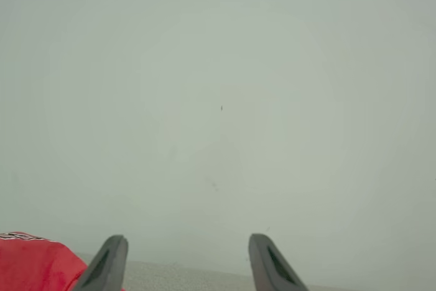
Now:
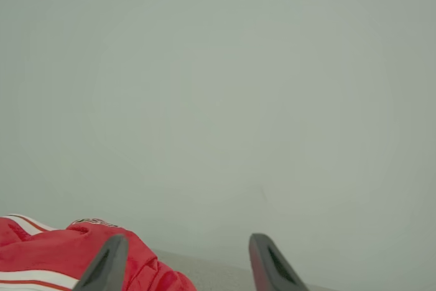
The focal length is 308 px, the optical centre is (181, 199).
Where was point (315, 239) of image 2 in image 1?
[267, 231]
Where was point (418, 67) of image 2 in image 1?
[356, 55]
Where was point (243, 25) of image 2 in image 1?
[181, 14]
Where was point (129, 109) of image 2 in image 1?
[66, 107]
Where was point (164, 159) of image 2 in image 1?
[108, 158]
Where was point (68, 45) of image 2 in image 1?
out of view
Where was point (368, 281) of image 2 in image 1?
[321, 267]
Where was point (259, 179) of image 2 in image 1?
[209, 173]
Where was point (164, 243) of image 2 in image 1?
hidden
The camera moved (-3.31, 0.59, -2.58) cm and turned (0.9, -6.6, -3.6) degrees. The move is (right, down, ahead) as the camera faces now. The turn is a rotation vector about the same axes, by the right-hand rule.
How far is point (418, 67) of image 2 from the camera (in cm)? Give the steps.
In image 1: (356, 55)
Lens distortion: too large to triangulate
Depth ≈ 58.0 cm
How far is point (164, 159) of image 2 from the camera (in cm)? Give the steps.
In image 1: (108, 158)
Lens distortion: small
Corrected for the turn = (108, 158) rotated by (-0.9, 6.6, 3.6) degrees = (147, 160)
Parallax in x = 147 - 164 = -17 px
Pixels from centre = 147 - 181 = -34 px
Depth = (focal length × move right - pixels from centre × move ahead) / parallax = (308 × (-3.31) - (-34) × (-2.58)) / (-17) = (-1019.48 - 87.72) / (-17) = -1107.2 / (-17) = 65.1 cm
